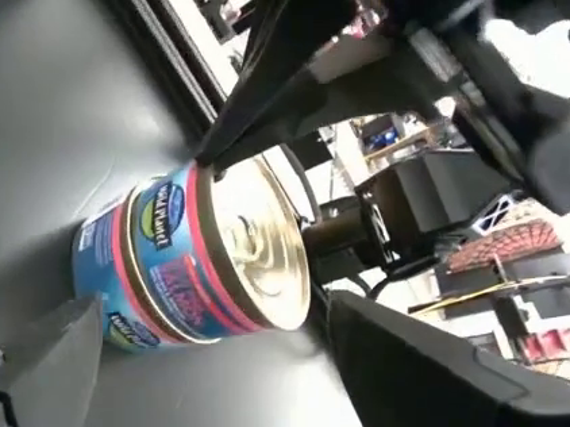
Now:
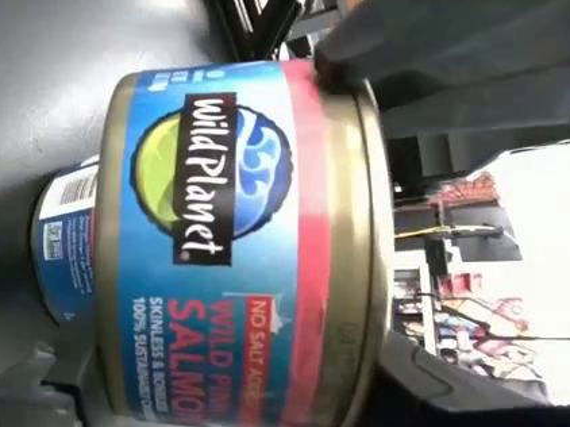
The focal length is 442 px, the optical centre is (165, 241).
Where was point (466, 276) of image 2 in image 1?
[554, 333]
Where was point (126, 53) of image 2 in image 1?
[97, 180]
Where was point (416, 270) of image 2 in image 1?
[491, 334]
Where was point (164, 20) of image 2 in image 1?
[137, 144]
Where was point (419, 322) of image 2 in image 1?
hidden
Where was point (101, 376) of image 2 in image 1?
on the gripper
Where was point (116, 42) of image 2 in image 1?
[86, 173]
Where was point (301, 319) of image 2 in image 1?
moved
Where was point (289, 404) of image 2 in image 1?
moved
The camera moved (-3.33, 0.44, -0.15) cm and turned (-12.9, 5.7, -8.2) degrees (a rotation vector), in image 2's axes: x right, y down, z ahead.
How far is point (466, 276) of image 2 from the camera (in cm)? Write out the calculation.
Same point in image 1: (554, 333)
Lens distortion: too large to triangulate
Depth by eye ≈ 311.0 cm
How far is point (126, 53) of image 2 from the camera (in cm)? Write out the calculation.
Same point in image 1: (97, 180)
Lens distortion: small
Corrected for the turn = (97, 180) rotated by (12.9, -5.7, 8.2) degrees = (63, 58)
Disparity in x = 63 - 126 = -63 px
Pixels from centre = 63 - 165 = -102 px
Depth = (focal length · move right - pixels from centre · move ahead) / disparity = (442 · (-3.33) - (-102) · (-0.15)) / (-63) = (-1471.86 - 15.3) / (-63) = -1487.16 / (-63) = 23.6 cm
